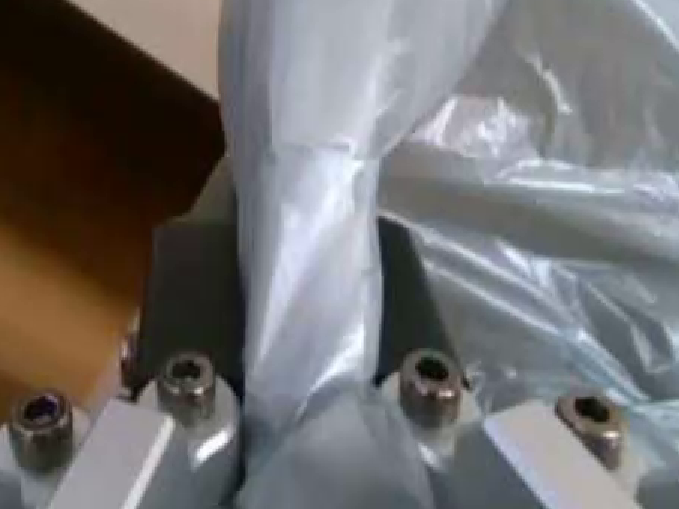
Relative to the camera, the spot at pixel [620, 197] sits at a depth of 14.9 centimetres.
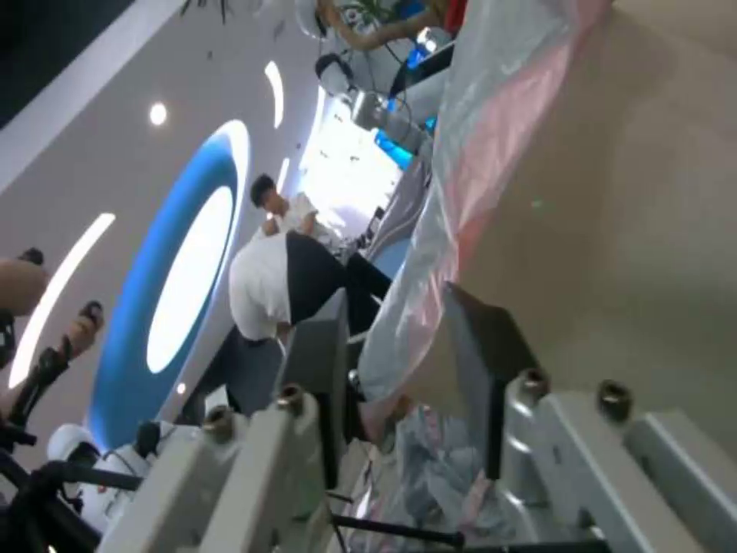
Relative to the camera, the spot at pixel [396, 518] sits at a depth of 115.1 centimetres.
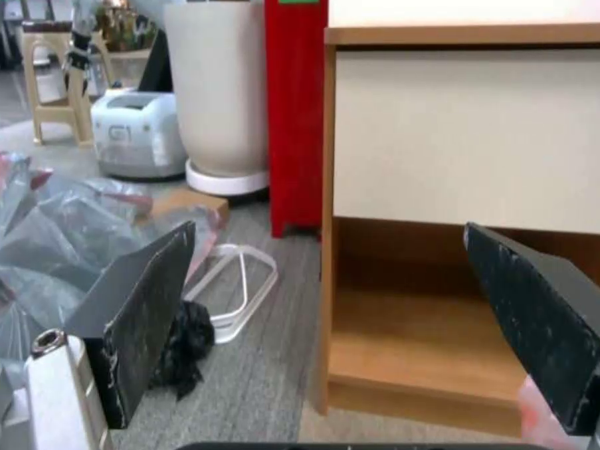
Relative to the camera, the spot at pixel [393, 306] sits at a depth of 61.7 centimetres.
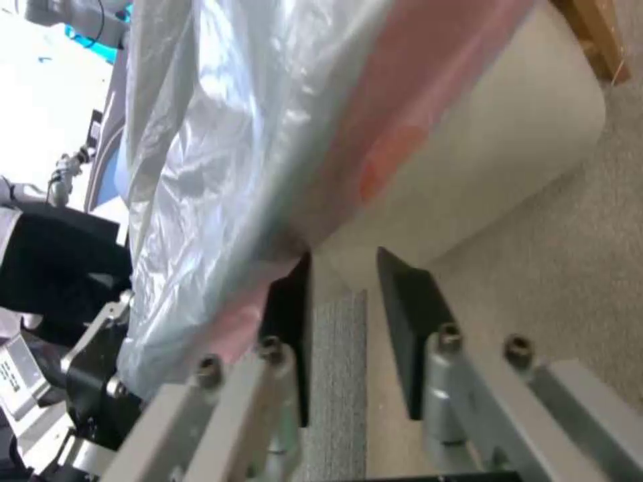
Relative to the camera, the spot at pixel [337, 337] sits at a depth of 70.0 centimetres.
